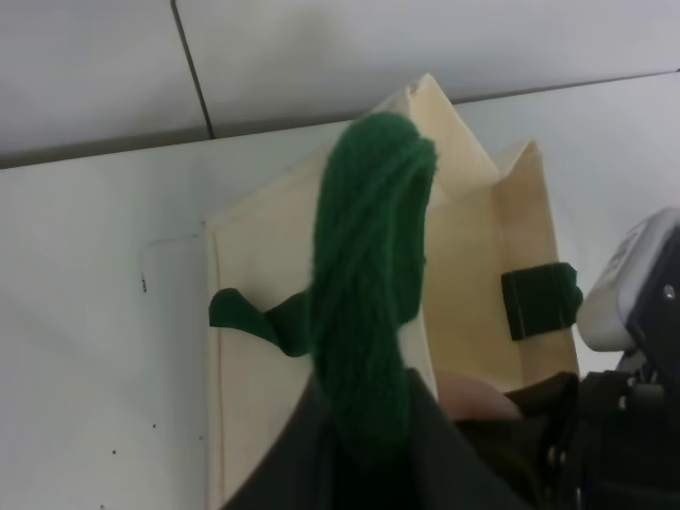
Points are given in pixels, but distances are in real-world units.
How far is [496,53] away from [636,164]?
15.2 cm

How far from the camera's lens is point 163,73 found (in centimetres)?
53.6

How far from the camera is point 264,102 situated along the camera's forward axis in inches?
23.17

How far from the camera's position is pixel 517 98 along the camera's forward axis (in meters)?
0.572

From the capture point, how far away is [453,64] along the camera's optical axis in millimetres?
570

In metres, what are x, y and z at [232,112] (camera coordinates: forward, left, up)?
(0.597, 0.098, 0.128)

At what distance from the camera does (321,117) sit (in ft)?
2.034

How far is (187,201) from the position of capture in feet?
1.772

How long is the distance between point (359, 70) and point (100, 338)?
1.010 feet

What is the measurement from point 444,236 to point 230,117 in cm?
25.5

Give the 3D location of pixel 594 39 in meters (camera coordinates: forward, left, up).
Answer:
(0.563, -0.220, 0.182)

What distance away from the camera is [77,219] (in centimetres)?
53.3

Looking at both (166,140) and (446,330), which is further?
(166,140)

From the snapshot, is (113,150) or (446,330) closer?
(446,330)

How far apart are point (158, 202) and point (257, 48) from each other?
0.491 feet

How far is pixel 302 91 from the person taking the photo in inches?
22.84

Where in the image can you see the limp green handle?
(368,288)
